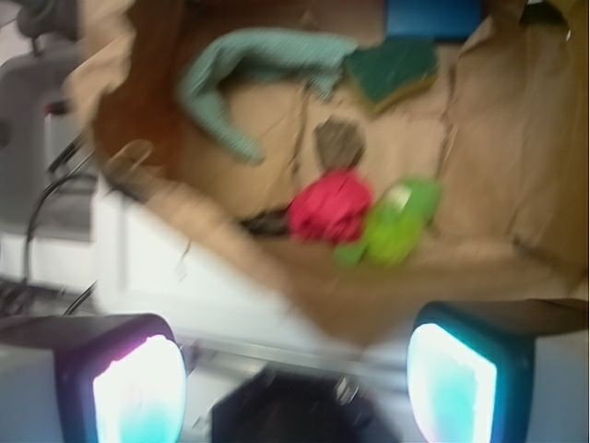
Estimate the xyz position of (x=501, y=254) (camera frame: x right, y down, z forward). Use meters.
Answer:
(0.154, 0.020, 0.203)

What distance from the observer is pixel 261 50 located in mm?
189

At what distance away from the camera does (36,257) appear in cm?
27.2

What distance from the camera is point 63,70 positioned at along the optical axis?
263 millimetres

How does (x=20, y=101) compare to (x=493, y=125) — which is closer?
(x=493, y=125)

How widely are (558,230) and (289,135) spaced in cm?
19.9

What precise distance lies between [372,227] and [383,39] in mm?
140

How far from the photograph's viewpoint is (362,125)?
0.229 m

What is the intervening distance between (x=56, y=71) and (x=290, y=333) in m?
0.316

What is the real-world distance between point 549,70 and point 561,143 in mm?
52

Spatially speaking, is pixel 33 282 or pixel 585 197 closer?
pixel 585 197

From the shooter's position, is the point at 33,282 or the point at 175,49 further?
the point at 33,282

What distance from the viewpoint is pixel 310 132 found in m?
0.234

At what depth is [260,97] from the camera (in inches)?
9.36

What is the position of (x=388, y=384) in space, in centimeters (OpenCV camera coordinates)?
(7.8, 11.4, 21.3)

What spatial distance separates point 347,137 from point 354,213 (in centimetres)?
5.9

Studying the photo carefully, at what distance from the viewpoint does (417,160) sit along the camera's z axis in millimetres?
223

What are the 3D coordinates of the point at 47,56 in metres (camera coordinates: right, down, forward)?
(-0.224, -0.162, 0.267)

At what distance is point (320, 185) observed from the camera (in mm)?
195

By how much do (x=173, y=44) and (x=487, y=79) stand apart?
0.225 m

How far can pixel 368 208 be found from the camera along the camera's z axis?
190 millimetres
